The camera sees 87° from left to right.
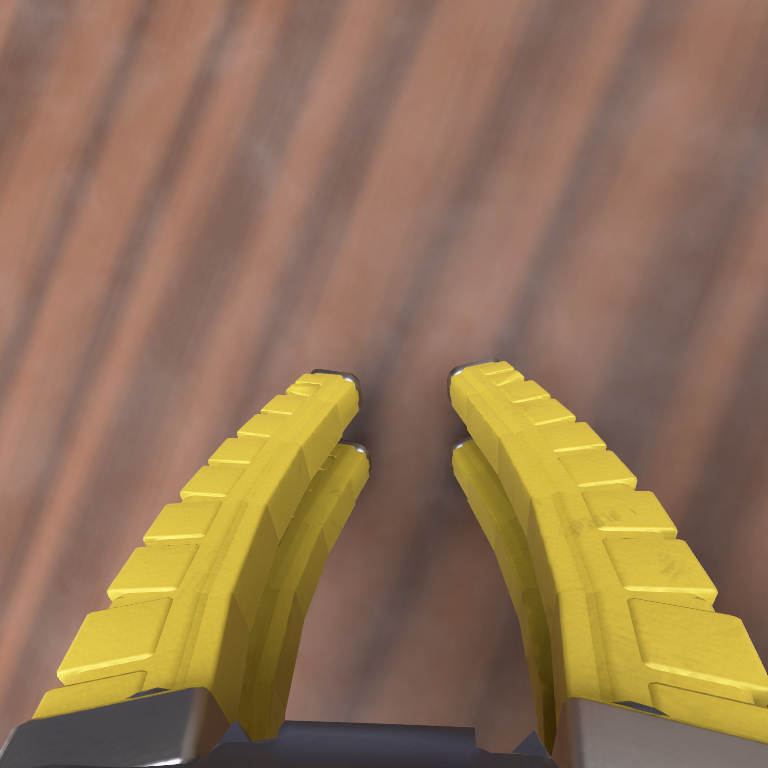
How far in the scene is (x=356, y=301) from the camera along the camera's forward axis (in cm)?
17.2

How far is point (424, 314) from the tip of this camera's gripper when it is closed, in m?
0.051

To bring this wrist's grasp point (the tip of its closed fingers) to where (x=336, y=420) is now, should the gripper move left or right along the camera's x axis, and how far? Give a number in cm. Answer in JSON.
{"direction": "left", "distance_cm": 2.3}

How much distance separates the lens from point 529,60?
16.6 centimetres

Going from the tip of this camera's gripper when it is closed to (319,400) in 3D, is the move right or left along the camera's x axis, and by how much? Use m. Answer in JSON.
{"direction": "left", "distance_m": 0.028}

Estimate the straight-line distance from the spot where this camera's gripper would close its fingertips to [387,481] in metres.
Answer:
0.035

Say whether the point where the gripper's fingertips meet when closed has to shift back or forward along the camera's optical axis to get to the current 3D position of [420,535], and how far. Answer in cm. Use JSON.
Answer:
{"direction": "forward", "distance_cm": 2.1}

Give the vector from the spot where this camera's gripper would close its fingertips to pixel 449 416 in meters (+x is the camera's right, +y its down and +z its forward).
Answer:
(0.019, -0.002, 0.020)

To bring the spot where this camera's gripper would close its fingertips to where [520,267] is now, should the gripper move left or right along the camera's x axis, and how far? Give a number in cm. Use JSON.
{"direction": "right", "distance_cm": 4.8}

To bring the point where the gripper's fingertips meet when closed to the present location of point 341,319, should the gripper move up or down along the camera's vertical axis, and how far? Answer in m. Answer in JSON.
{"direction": "up", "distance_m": 0.043}

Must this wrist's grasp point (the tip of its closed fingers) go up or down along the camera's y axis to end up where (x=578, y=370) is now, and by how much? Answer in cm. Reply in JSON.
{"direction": "up", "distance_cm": 2.1}

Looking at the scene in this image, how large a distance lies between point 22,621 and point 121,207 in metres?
0.198

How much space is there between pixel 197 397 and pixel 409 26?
0.608ft

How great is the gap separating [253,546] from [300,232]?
13.8 cm

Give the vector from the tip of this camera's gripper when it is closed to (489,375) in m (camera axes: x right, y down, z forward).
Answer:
(0.025, -0.018, -0.020)

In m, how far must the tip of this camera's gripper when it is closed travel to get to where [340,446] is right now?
0.027

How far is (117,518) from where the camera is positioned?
0.182 m

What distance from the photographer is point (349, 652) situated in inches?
6.64

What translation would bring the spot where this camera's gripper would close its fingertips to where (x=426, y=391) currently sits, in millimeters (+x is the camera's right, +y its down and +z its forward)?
(9, -12, 22)

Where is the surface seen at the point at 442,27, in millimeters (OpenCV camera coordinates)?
(25, -151, 171)
